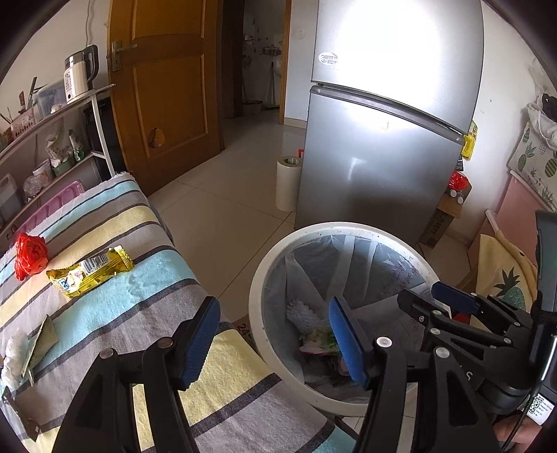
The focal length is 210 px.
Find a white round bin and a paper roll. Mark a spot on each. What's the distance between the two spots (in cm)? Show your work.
White round bin: pixel (264, 293), depth ≈ 21.7 cm
Paper roll: pixel (289, 166), depth ≈ 87.1 cm
Offset across the image ≈ 38.9 cm
Depth offset = 87.1 - 21.7 = 65.4 cm
Distance = √(offset across the image² + depth offset²) = √(38.9² + 65.4²) = 76.1 cm
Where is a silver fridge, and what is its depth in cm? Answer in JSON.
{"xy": [360, 148], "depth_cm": 53.7}
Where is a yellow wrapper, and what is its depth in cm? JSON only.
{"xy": [97, 269], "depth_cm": 13.6}
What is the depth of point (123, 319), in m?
0.13
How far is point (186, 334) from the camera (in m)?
0.08
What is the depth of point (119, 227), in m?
0.20
